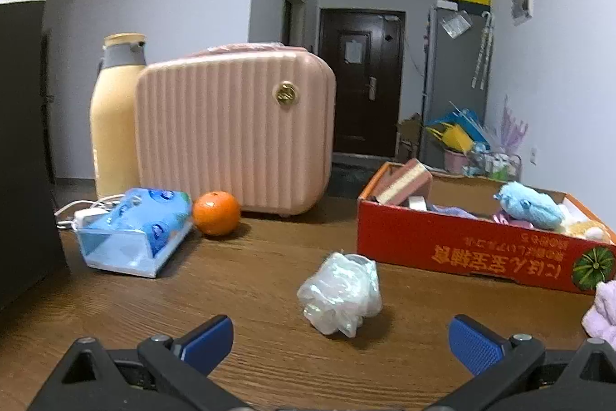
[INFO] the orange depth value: 40.9 centimeters
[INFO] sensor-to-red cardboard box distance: 37.0 centimeters
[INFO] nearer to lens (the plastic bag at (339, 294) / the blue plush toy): the plastic bag
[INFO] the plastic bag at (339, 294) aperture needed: 6.9 centimeters
